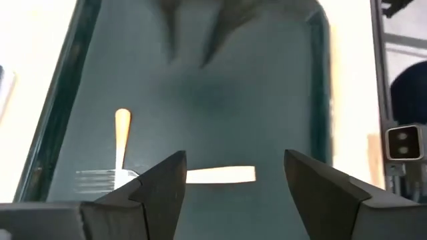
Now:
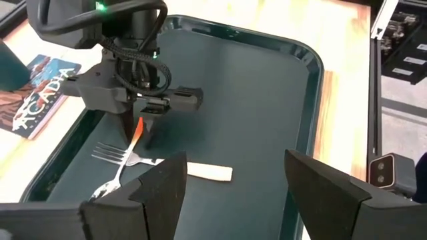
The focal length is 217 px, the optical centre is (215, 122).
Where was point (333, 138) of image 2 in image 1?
[346, 108]
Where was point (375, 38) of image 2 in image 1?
out of view
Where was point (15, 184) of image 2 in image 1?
out of view
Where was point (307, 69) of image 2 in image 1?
[308, 26]
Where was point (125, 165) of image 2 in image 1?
hidden
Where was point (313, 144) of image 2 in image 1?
[330, 121]
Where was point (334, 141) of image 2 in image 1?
[347, 111]
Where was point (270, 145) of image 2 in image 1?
[285, 131]
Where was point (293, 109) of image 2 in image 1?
[300, 81]
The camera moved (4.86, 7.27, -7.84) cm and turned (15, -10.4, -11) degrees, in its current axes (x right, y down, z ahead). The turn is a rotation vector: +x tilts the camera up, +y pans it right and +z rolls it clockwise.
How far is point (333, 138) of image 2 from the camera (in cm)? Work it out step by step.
In image 1: (346, 108)
Lens distortion: small
Corrected for the turn = (346, 108) rotated by (-15, 10.4, 11) degrees = (408, 202)
Parallax in x = 408 − 333 = 75 px
Pixels from centre = 408 − 215 = 193 px
Depth = (focal length × move right − pixels from centre × move ahead) ÷ parallax = (217 × 4.86 − 193 × (-7.84)) ÷ 75 = (1054.62 − (-1513.12)) ÷ 75 = 2567.74 ÷ 75 = 34.2 cm
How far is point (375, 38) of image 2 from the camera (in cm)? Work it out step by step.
In image 1: out of view, so can't triangulate
Depth by eye ≈ 45.5 cm
